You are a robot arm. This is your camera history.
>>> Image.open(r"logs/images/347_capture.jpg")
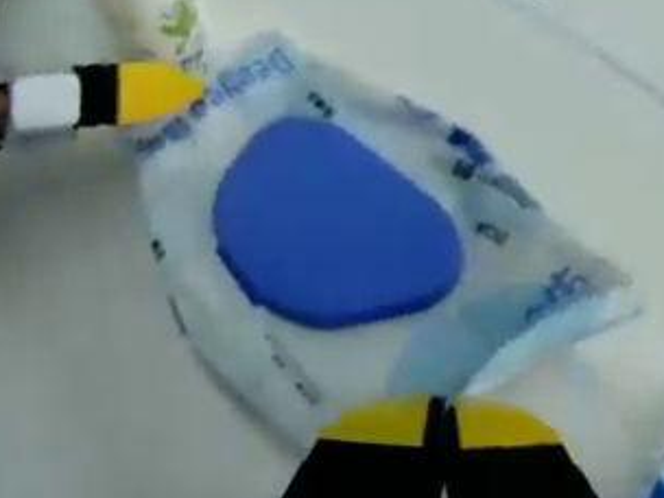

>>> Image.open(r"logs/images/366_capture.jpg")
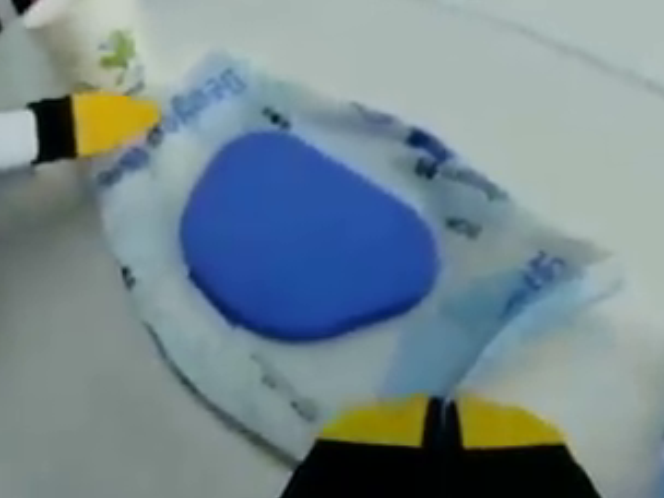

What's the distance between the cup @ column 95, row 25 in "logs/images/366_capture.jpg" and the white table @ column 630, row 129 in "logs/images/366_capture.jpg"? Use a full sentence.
The 3D distance between the cup @ column 95, row 25 in "logs/images/366_capture.jpg" and the white table @ column 630, row 129 in "logs/images/366_capture.jpg" comes to 27.2 centimetres.
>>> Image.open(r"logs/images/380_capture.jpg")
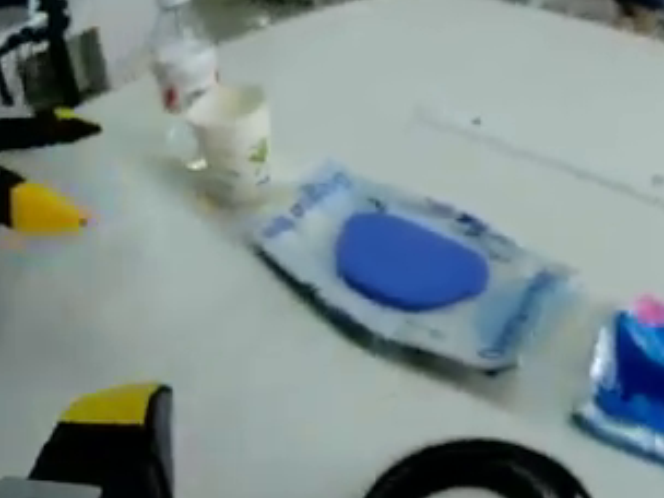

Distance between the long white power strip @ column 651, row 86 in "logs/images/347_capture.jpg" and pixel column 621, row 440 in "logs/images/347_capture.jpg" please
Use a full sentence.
A string stretched from the long white power strip @ column 651, row 86 in "logs/images/347_capture.jpg" to pixel column 621, row 440 in "logs/images/347_capture.jpg" would measure 19.8 centimetres.
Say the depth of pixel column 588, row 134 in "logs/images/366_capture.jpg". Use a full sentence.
Measured from the camera, pixel column 588, row 134 in "logs/images/366_capture.jpg" is 18.5 centimetres away.
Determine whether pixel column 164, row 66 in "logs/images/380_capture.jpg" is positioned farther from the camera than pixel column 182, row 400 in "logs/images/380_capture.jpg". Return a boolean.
true
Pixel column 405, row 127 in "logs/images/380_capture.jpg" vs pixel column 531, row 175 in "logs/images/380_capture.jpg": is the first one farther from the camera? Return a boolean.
true
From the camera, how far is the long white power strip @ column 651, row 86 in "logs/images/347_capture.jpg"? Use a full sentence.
The long white power strip @ column 651, row 86 in "logs/images/347_capture.jpg" lies at roughly 20.7 centimetres from the camera.
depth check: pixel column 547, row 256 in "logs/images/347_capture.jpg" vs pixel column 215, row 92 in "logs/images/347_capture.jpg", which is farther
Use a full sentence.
Of pixel column 547, row 256 in "logs/images/347_capture.jpg" and pixel column 215, row 92 in "logs/images/347_capture.jpg", the more remote from the camera is pixel column 215, row 92 in "logs/images/347_capture.jpg".
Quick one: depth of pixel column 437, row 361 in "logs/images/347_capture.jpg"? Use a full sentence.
The camera sees pixel column 437, row 361 in "logs/images/347_capture.jpg" at a depth of 14.1 centimetres.
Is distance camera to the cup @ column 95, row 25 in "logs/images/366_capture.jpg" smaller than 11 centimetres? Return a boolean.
false
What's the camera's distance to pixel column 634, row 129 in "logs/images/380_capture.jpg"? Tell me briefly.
Pixel column 634, row 129 in "logs/images/380_capture.jpg" sits 42.4 centimetres from the camera.
